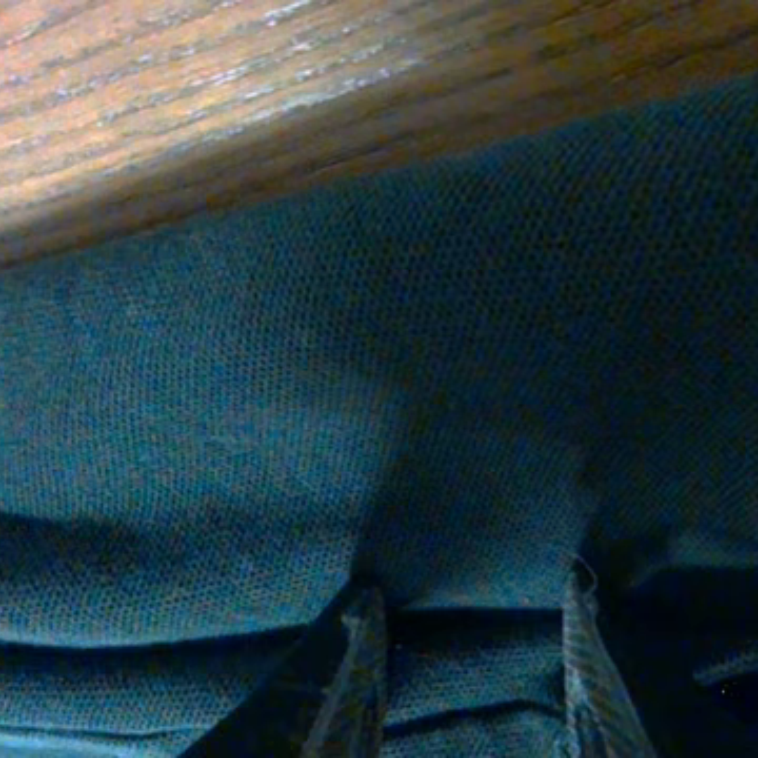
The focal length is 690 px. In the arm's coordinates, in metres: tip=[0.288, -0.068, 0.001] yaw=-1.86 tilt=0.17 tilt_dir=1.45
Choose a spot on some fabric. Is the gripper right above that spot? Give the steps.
Fabric: at (670, 340)
Going straight down, the gripper lands at: (473, 605)
Error right in the image ≈ 0.023 m
Error up in the image ≈ 0.043 m
Image right, in the arm's axes = (cos(yaw), sin(yaw)) = (cos(-1.86), sin(-1.86)) = (-0.285, -0.958)
Image up, in the arm's axes = (-sin(yaw), cos(yaw)) = (0.958, -0.285)
Move = error right × image right + error up × image up = 0.023 × (-0.285, -0.958) + 0.043 × (0.958, -0.285) = (0.035, -0.034) m
Goal = tip + move = (0.288, -0.068) + (0.035, -0.034) = (0.323, -0.102) m
Length of the move = √(0.035² + (-0.034)²) = 0.049 m
Lined up (within 0.02 m)? 0.049 ≥ 0.02, so no
